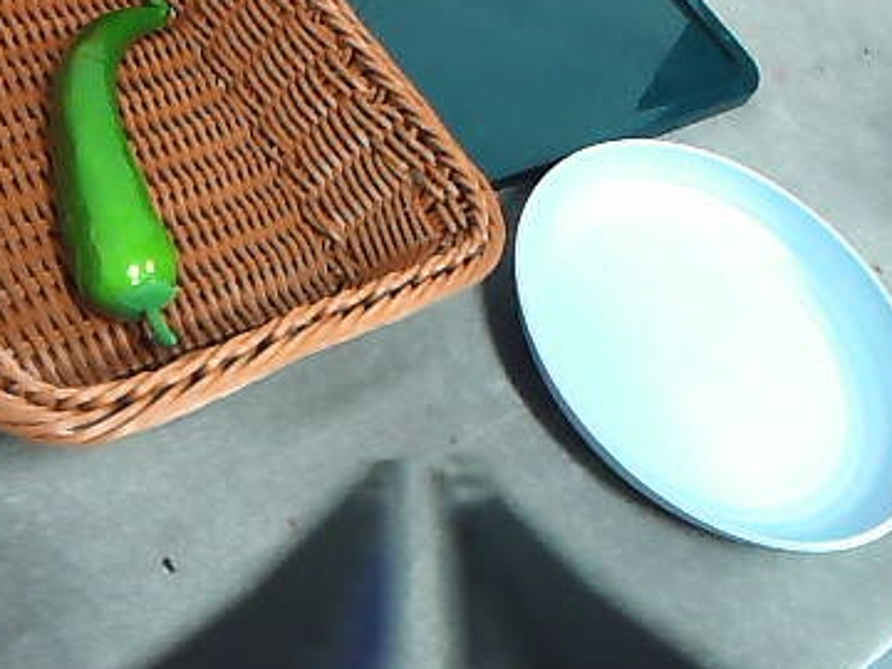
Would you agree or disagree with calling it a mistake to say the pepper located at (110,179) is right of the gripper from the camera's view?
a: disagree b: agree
b: agree
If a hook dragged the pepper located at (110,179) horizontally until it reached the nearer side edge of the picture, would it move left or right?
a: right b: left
b: left
